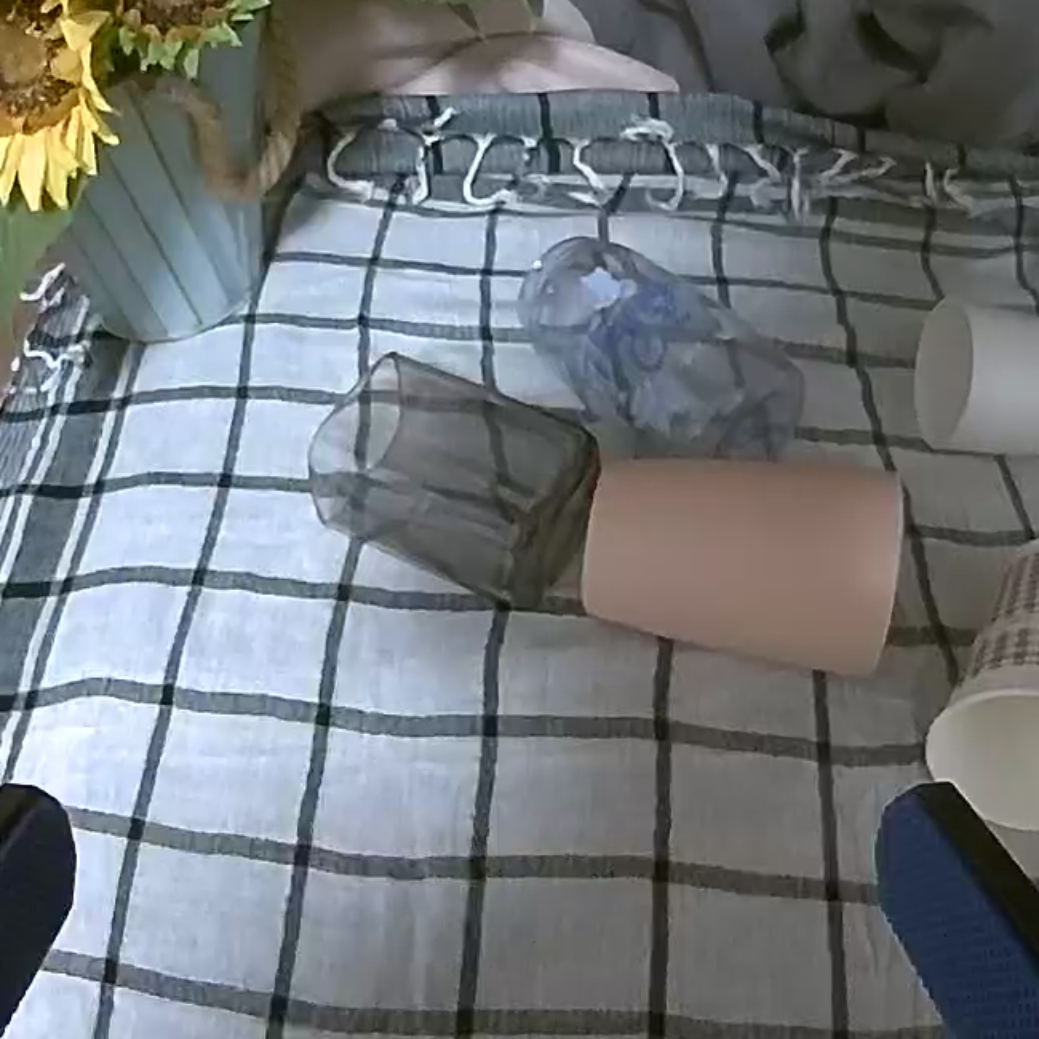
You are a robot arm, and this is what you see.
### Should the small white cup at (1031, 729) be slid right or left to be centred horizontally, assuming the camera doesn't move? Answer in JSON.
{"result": "left"}

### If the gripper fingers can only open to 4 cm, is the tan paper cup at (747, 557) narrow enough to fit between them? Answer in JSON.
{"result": false}

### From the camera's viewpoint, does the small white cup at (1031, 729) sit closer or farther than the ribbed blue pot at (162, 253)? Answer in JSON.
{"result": "closer"}

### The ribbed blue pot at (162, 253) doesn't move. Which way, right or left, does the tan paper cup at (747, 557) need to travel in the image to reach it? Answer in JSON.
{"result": "left"}

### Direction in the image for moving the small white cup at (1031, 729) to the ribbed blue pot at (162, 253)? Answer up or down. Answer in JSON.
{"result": "up"}

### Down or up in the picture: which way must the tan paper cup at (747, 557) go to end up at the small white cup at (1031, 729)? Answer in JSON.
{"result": "down"}

